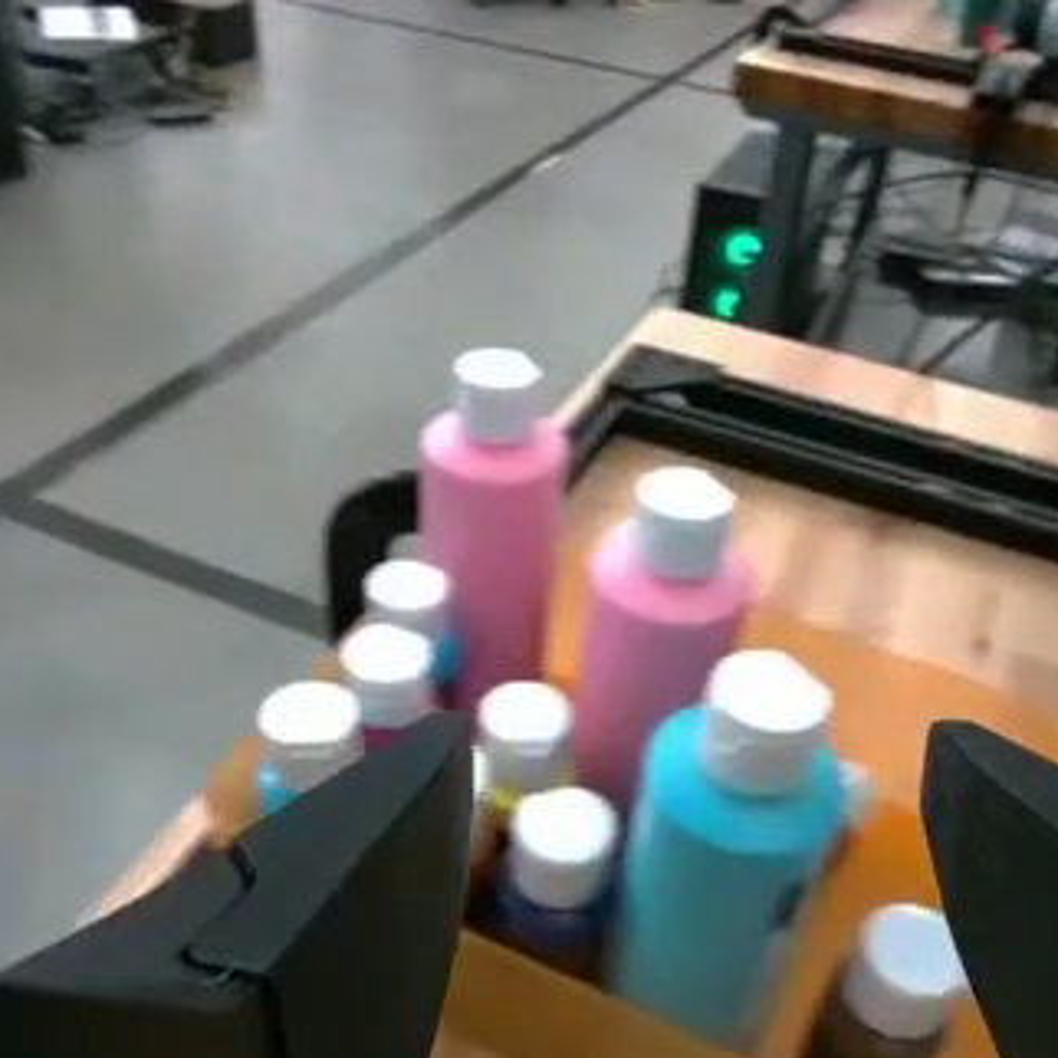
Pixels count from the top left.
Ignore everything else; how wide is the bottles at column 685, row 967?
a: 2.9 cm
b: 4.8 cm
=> b: 4.8 cm
